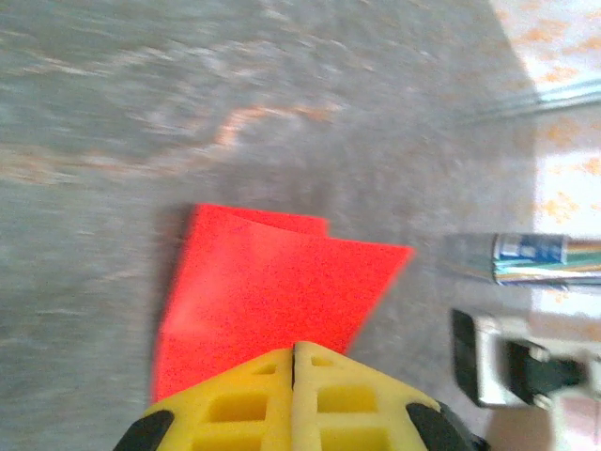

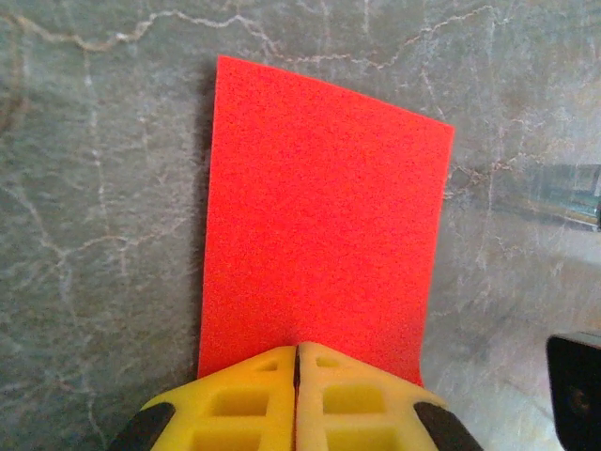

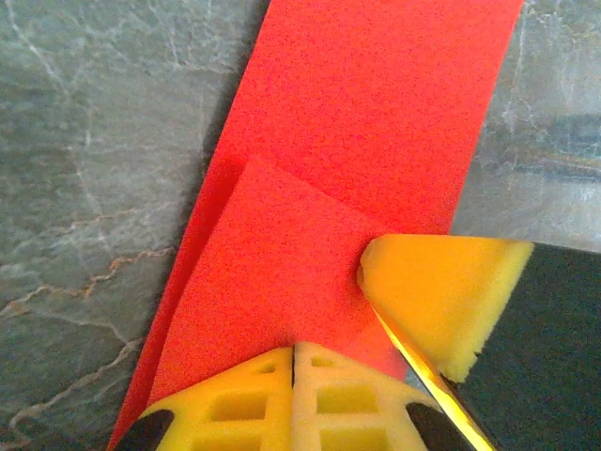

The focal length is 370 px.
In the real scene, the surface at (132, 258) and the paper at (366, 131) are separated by 6 cm, point to point.
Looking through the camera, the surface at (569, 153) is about 21 cm away.
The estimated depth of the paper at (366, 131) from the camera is 10 cm.
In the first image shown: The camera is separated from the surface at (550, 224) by 67 cm.
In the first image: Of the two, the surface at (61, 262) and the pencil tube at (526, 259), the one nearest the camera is the surface at (61, 262).
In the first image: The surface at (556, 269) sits 41 cm from the camera.
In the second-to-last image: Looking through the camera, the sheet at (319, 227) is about 9 cm away.
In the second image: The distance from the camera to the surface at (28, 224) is 6 cm.
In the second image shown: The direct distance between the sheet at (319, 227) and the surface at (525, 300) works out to 20 cm.
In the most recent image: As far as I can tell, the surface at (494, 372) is 7 cm from the camera.
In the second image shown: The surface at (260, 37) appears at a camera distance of 8 cm.
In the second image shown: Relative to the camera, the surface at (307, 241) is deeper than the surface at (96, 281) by 3 cm.
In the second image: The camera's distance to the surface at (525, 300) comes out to 23 cm.
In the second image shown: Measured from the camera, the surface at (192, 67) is 7 cm away.
